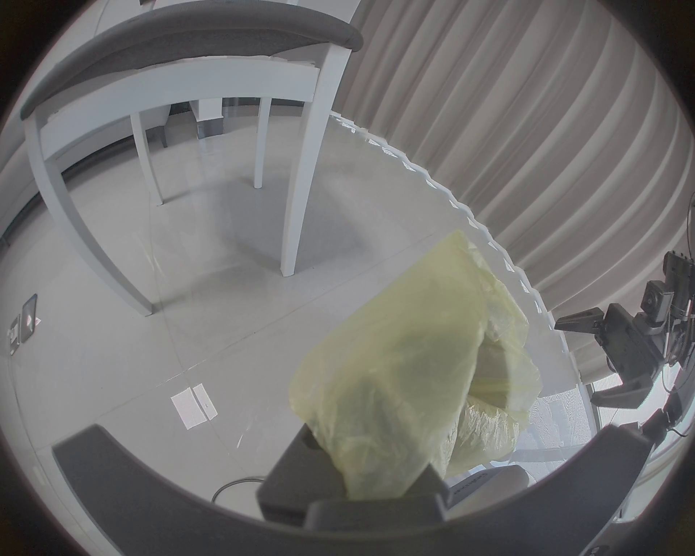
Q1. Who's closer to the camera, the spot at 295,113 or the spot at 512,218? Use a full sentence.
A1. Between the spot at 295,113 and the spot at 512,218, the one more in the foreground is the spot at 512,218.

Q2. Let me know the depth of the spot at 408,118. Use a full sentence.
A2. The spot at 408,118 appears at a camera distance of 107.2 cm.

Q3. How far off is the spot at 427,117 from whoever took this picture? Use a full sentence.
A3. Along the camera's viewing axis, the spot at 427,117 is 99.0 cm out.

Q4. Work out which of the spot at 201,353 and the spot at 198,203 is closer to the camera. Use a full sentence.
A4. Looking at the spot at 201,353 and the spot at 198,203, what sits nearer the lens is the spot at 201,353.

